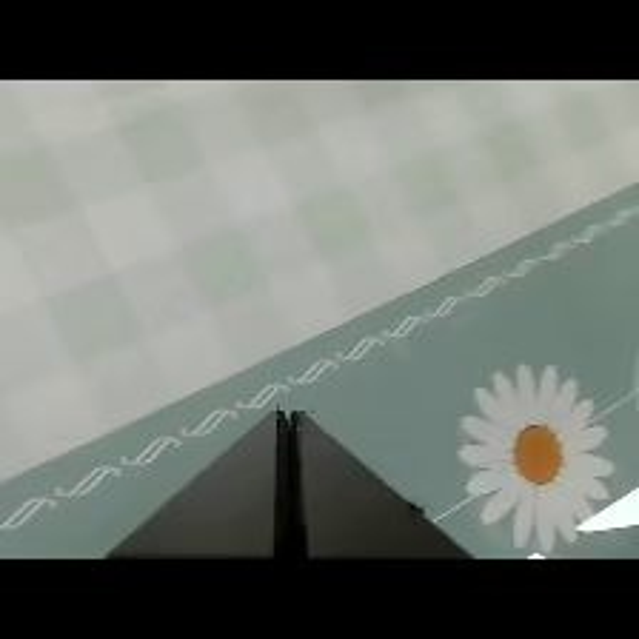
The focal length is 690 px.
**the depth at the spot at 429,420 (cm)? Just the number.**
43.3

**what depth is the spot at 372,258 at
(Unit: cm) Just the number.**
44.3

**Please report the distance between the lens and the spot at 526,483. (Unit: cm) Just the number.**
45.0

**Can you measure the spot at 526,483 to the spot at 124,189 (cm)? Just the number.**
31.4

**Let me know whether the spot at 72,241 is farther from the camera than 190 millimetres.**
Yes.

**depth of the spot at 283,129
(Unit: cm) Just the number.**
43.8

